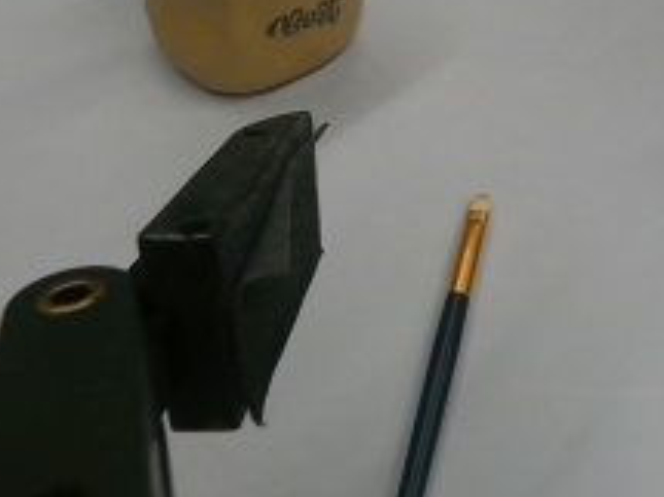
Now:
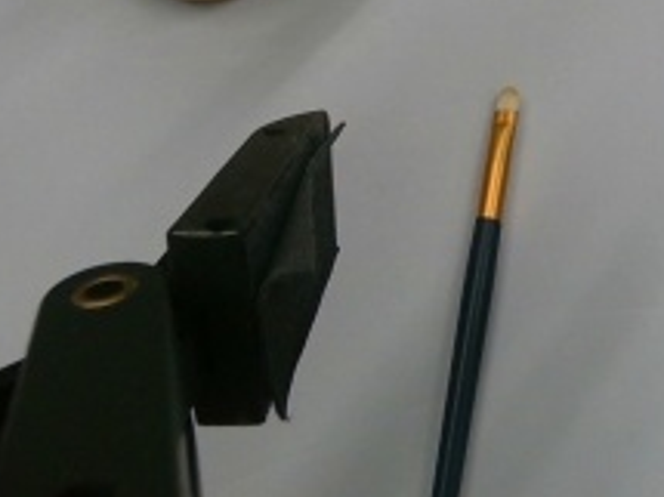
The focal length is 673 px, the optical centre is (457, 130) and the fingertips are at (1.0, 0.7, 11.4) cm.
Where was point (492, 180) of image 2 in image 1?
[463, 264]
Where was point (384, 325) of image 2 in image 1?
[355, 377]
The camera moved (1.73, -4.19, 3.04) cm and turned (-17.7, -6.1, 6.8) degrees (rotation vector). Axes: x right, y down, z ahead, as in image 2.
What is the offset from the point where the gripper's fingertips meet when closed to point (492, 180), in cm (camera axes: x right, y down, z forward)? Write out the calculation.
In image 1: (463, 264)
Lens distortion: small
Without the rotation = (463, 264) rotated by (17.7, 6.1, -6.8) degrees = (538, 49)
Parallax in y = 49 - 180 = -131 px
Pixels from centre = 49 - 130 = -81 px
Depth = (focal length * move down - pixels from centre * move ahead) / parallax = (673 * (-4.19) - (-81) * 3.04) / (-131) = (-2819.87 - (-246.24)) / (-131) = -2573.63 / (-131) = 19.6 cm
Right of the camera = (x - centre x) * depth / focal length = (492 - 457) * 19.6 / 673 = 1.0 cm
Down from the camera = (y - centre y) * depth / focal length = (180 - 130) * 19.6 / 673 = 1.5 cm
Offset = (right, down, depth) - fingertips = (1.0, 1.5, 19.6) - (1.0, 0.7, 11.4) = (0.0, 0.8, 8.2) cm
Is that point where the fingertips would close? no
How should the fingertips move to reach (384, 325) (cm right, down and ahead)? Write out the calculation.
In image 1: (355, 377)
Lens distortion: small
Without the rotation = (355, 377) rotated by (17.7, 6.1, -6.8) degrees = (448, 163)
Parallax in y = 163 - 325 = -162 px
Pixels from centre = 163 - 130 = 33 px
Depth = (focal length * move down - pixels from centre * move ahead) / parallax = (673 * (-4.19) - 33 * 3.04) / (-162) = (-2819.87 - 100.32) / (-162) = -2920.19 / (-162) = 18.0 cm
Right of the camera = (x - centre x) * depth / focal length = (384 - 457) * 18.0 / 673 = -2.0 cm
Down from the camera = (y - centre y) * depth / focal length = (325 - 130) * 18.0 / 673 = 5.2 cm
Offset = (right, down, depth) - fingertips = (-2.0, 5.2, 18.0) - (1.0, 0.7, 11.4) = (-3.0, 4.5, 6.6) cm
Is that point where the fingertips would close? no
